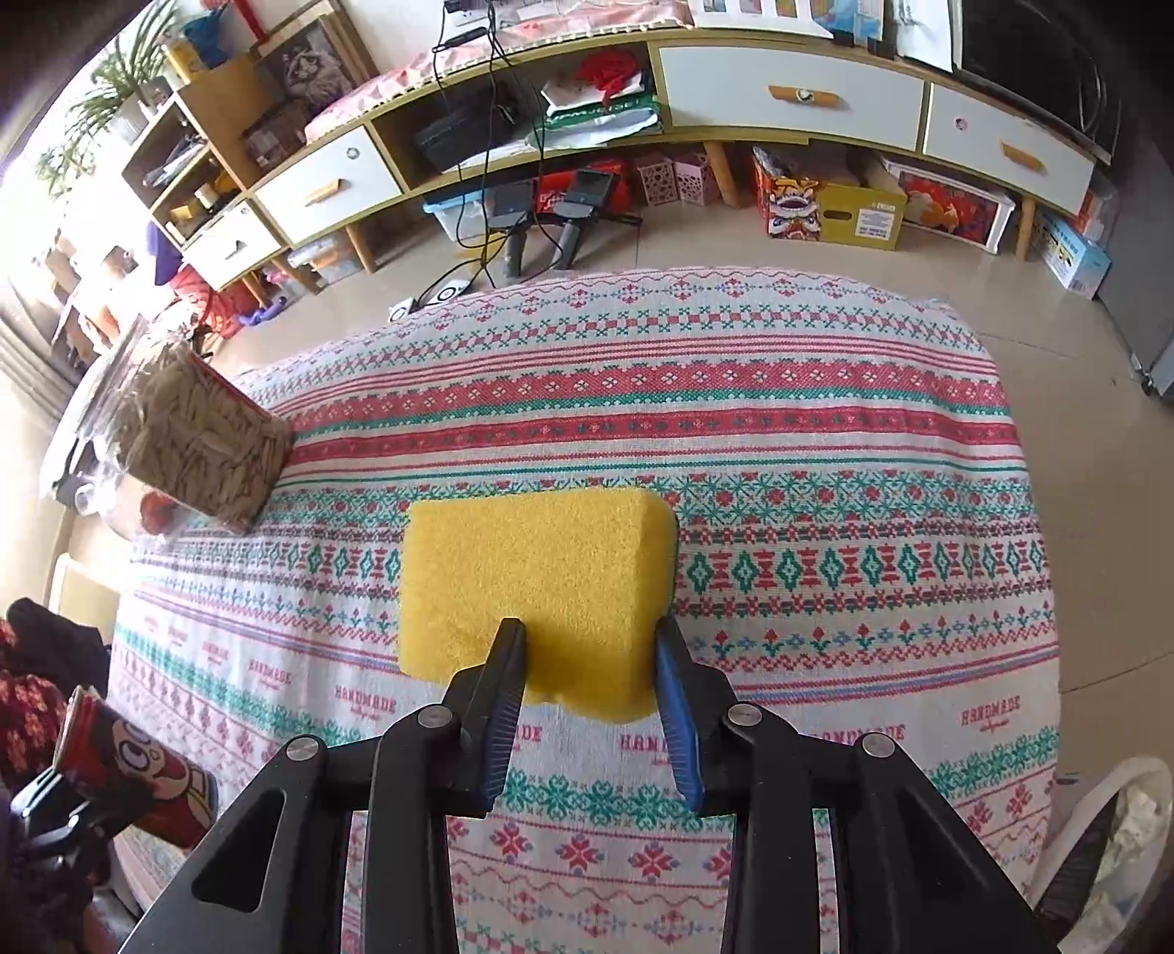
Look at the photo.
<question>What does the sponge measure across (cm)? Digits only.</question>
<answer>5.9</answer>
<question>Give the depth of the sponge relative to the camera. Report lengths in cm. Digits only.</question>
<answer>11.4</answer>
